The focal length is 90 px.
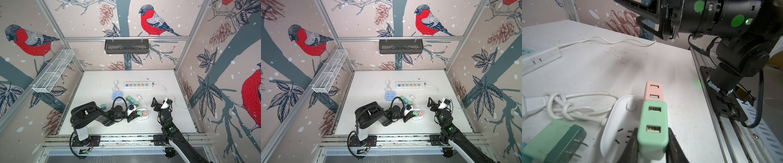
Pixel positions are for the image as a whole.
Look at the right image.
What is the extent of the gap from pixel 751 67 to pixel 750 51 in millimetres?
33

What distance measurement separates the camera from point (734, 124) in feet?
0.670

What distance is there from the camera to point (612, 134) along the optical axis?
0.126 meters

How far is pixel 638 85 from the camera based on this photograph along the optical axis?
24.1cm

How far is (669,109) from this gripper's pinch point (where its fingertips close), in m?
0.116

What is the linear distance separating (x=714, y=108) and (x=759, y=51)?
135 millimetres

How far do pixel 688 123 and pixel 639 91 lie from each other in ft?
0.416

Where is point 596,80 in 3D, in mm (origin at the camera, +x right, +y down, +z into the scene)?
(-137, 2, 229)

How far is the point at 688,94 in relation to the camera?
246mm

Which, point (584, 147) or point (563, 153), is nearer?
point (563, 153)

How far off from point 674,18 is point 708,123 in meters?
0.199

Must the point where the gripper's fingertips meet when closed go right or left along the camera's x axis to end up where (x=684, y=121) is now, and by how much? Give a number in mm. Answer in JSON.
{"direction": "right", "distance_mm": 67}

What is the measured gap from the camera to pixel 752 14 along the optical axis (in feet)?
0.428

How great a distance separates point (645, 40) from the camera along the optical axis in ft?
1.538

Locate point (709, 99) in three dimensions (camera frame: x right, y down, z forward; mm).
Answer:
(153, 50, 244)

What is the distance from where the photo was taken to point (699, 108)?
0.219 m

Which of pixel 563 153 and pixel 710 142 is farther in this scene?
pixel 710 142

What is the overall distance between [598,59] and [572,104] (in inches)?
6.76

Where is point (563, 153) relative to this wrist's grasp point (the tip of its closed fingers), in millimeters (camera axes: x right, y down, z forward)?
(-104, 31, 14)

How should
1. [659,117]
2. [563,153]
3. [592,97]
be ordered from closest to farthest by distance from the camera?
[659,117] < [563,153] < [592,97]

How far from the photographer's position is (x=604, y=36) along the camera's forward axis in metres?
0.432

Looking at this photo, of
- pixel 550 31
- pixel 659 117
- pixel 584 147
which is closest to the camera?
pixel 659 117

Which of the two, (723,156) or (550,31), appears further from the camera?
(550,31)

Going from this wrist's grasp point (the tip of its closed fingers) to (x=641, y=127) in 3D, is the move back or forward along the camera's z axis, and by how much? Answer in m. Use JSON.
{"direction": "back", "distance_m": 0.017}

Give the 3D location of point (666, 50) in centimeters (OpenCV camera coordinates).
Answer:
(6.8, -12.7, 43.3)

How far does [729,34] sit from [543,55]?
41.0cm

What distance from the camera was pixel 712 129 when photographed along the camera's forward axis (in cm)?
18.5
